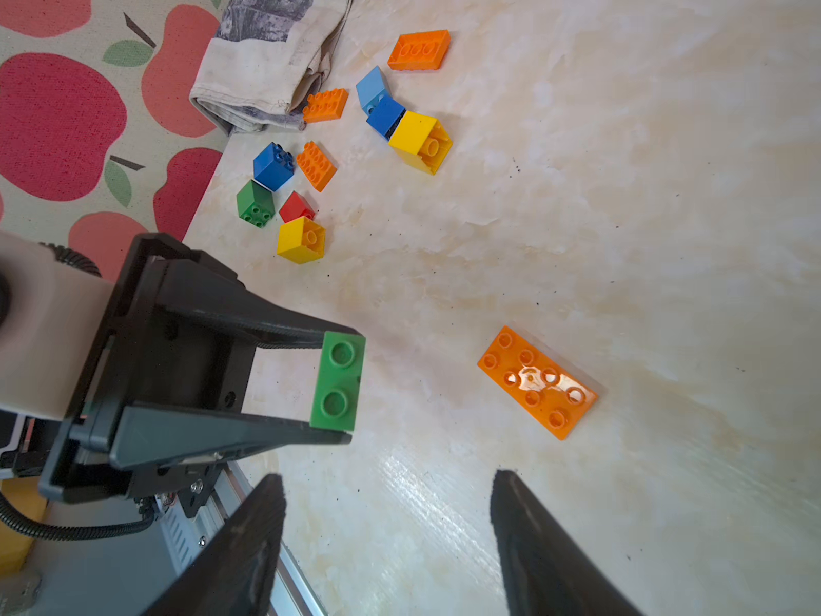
Relative to my fingers, the flat orange plate at [539, 382] is on my right.
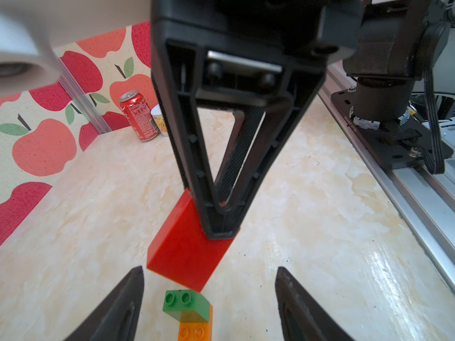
Relative to my fingers, the green brick at [187, 305] is on my left.
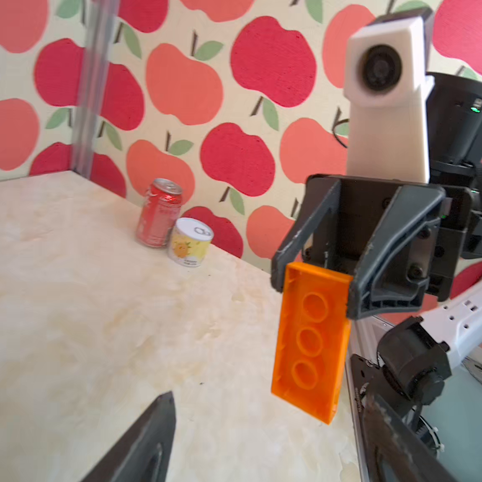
Relative to my fingers, the held orange plate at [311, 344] is on my right.
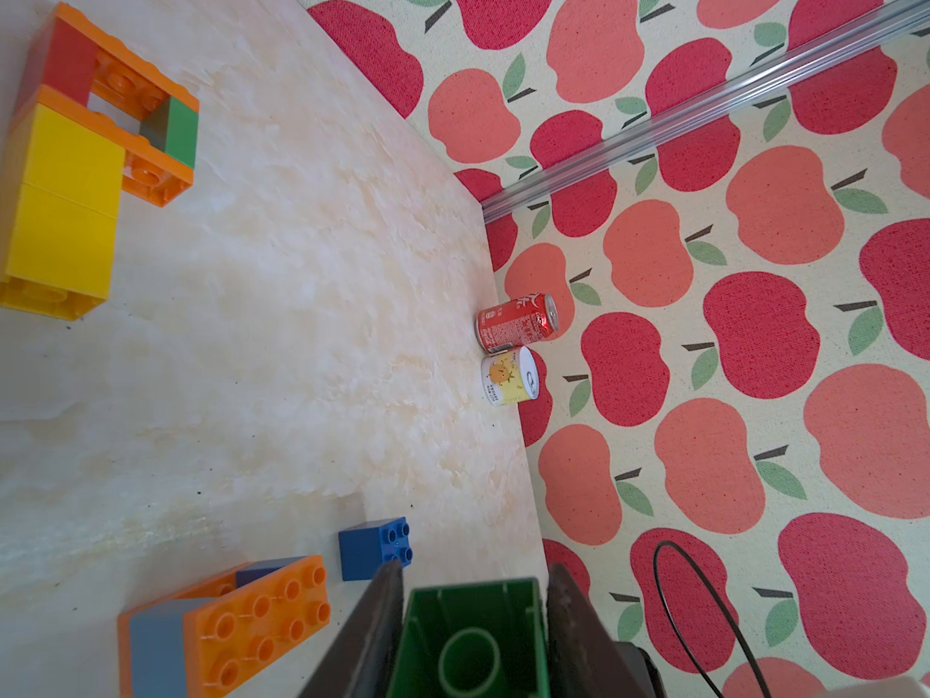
Relative to my fingers, the blue brick is on my left.
